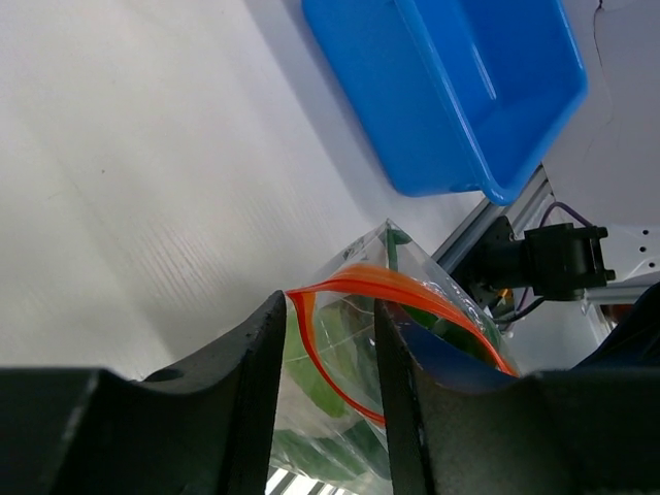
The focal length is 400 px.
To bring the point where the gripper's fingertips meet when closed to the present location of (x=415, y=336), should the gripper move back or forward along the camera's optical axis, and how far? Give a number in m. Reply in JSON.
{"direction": "back", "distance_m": 0.050}

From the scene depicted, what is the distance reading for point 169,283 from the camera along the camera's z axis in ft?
0.962

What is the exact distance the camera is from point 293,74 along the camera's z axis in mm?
400

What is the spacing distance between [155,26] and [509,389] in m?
0.370

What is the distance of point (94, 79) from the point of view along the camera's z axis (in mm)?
281

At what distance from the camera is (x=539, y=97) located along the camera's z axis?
0.606 meters

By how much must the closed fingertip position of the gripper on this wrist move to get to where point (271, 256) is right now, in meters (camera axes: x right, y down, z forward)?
(-0.052, -0.013, 0.203)

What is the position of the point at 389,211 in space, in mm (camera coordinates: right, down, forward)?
(63, -44, 461)

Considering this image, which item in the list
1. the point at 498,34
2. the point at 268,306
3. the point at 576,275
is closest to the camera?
the point at 268,306

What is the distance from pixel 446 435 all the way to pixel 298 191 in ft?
1.107

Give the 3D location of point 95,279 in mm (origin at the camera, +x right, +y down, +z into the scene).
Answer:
(-157, 19, 263)

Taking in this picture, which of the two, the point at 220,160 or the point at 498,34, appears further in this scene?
the point at 498,34

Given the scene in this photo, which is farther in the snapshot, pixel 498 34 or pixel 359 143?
pixel 498 34

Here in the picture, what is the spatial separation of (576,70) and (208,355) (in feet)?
2.269

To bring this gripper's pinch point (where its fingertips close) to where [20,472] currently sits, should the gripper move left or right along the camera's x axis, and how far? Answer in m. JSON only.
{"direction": "left", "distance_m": 0.021}

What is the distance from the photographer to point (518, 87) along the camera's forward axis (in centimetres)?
63.5

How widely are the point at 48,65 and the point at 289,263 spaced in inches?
8.79

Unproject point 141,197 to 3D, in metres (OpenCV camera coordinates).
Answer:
(-0.139, -0.039, 0.290)

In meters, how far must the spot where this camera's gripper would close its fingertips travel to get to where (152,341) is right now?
0.186

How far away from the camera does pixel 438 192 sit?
430 mm

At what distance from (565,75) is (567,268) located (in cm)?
33.5

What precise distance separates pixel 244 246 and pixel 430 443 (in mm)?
288

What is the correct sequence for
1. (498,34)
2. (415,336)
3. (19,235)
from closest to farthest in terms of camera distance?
(415,336)
(19,235)
(498,34)

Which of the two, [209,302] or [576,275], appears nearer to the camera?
[209,302]

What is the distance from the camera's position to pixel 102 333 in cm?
26.1

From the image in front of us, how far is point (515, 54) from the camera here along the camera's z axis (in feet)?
2.032

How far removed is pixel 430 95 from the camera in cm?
35.5
